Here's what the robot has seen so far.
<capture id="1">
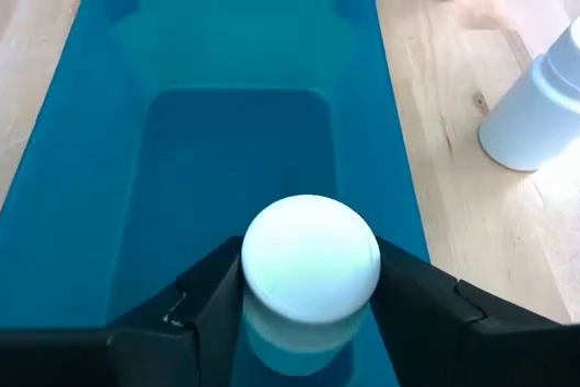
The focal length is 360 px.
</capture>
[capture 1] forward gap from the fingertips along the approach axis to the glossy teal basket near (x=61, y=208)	2.3 cm
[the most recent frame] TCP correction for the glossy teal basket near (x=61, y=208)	8.9 cm left / 0.6 cm up
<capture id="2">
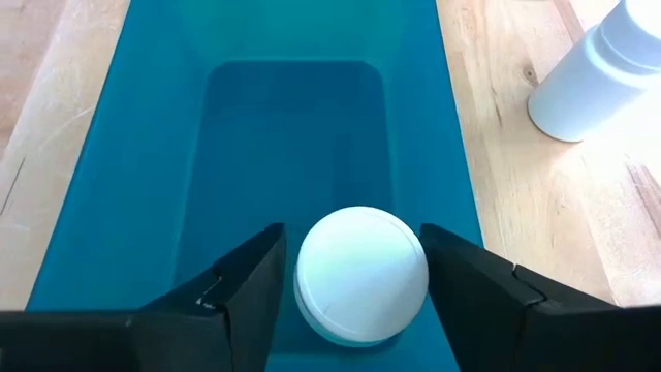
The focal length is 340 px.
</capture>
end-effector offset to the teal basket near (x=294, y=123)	2.9 cm left / 2.1 cm up / 9.5 cm forward
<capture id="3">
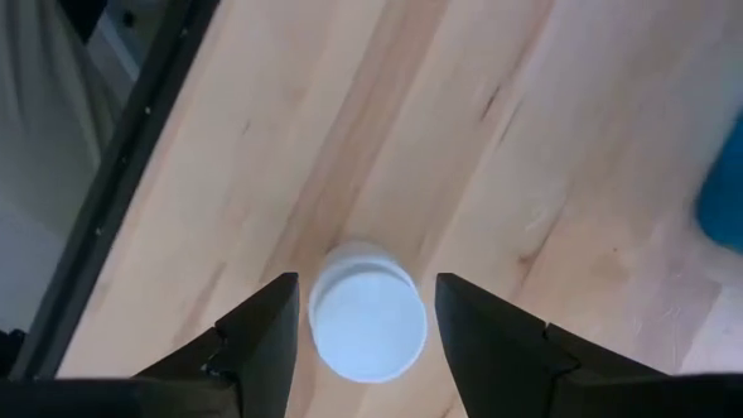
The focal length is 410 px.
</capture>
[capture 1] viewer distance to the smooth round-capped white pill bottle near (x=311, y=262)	9.0 cm
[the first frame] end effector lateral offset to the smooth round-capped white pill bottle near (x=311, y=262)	0.2 cm left
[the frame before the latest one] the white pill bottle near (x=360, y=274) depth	8.8 cm
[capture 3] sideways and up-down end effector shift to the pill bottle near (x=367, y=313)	0.1 cm left / 1.3 cm down
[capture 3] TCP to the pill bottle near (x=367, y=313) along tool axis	1.1 cm
